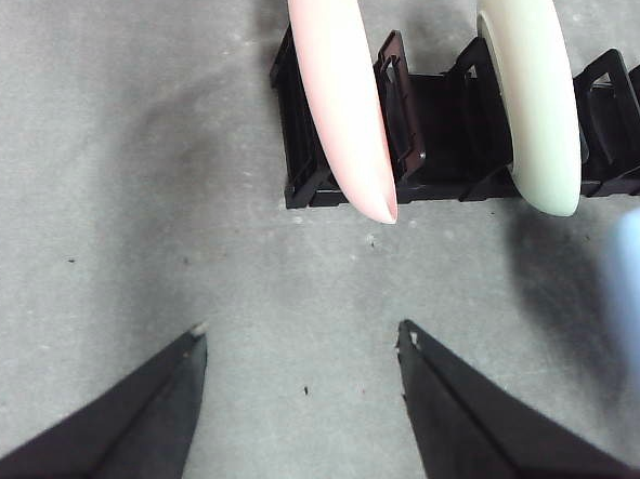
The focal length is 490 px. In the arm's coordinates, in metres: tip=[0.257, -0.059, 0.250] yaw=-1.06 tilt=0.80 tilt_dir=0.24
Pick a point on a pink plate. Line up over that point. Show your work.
Pink plate: pixel (339, 79)
Spot straight below the gripper: (217, 396)
Gap right in the image ≈ 0.036 m
Gap up in the image ≈ 0.139 m
Image right, in the arm's axes = (cos(yaw), sin(yaw)) = (cos(-1.06), sin(-1.06)) = (0.489, -0.872)
Image up, in the arm's axes = (-sin(yaw), cos(yaw)) = (0.872, 0.489)
Move = gap right × image right + gap up × image up = 0.036 × (0.489, -0.872) + 0.139 × (0.872, 0.489) = (0.139, 0.037) m
New position = tip + move = (0.257, -0.059) + (0.139, 0.037) = (0.396, -0.022) m
Distance to move = √(0.139² + 0.037²) = 0.144 m
Lined up to begin with (within 0.02 m)? 0.144 ≥ 0.02, so no
